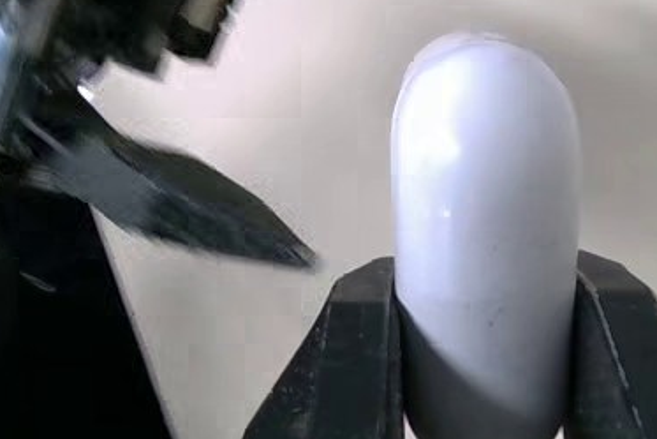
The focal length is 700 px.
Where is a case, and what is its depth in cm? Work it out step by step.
Position in the image: (485, 203)
Edges: (395, 255), (576, 255)
Size in pixels = 576 - 395 = 181 px
Real size: about 2.0 cm
Depth = focal length * real size / size in pixels = 700 * 2.0 / 181 = 7.7 cm
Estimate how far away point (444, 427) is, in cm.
7.6
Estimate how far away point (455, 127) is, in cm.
7.2
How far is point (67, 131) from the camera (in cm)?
13.6
